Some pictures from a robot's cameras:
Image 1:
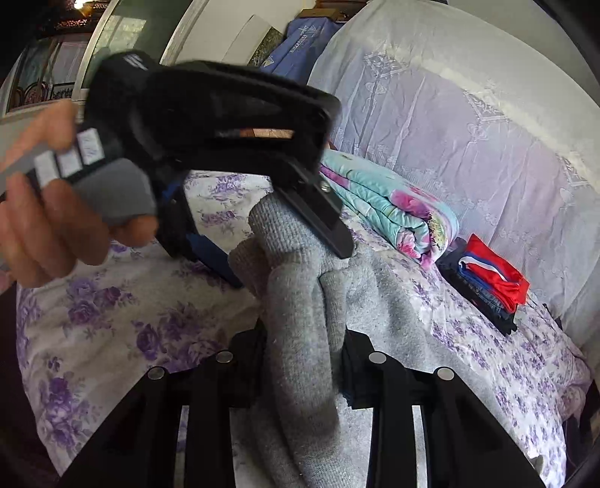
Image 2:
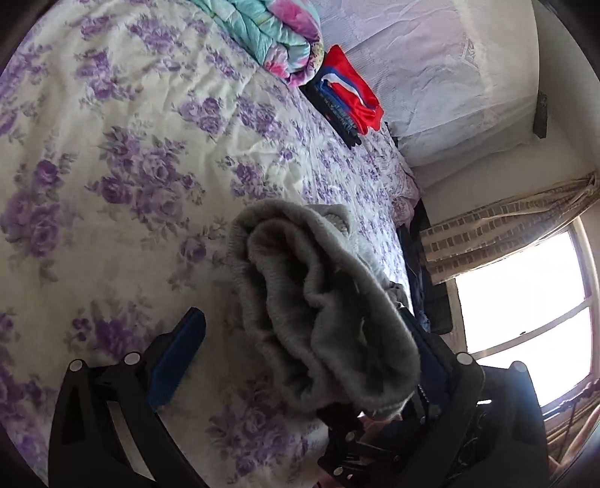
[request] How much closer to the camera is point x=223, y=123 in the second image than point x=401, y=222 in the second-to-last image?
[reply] 282mm
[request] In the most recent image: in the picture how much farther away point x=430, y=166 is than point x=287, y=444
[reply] 931mm
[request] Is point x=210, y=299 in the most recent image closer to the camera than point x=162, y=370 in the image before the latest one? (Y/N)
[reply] N
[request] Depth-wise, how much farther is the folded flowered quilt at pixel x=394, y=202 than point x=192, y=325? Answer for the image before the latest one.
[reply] 338mm
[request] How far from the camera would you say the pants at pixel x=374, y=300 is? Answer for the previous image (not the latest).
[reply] 164mm
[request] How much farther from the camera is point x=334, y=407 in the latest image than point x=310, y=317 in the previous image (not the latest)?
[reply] 22mm
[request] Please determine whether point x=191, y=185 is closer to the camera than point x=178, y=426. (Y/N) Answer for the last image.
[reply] N
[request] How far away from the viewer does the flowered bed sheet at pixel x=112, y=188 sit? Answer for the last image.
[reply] 88mm
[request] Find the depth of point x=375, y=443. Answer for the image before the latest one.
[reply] 44mm
